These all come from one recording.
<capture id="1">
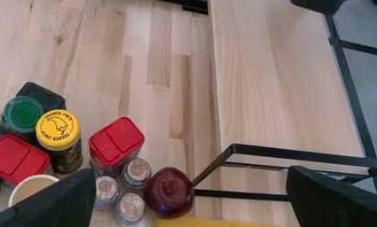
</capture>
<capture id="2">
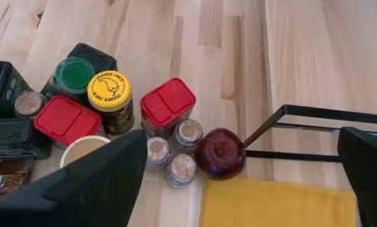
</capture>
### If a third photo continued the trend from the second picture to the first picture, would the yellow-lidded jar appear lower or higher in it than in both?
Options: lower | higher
lower

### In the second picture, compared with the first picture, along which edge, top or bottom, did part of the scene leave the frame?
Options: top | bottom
top

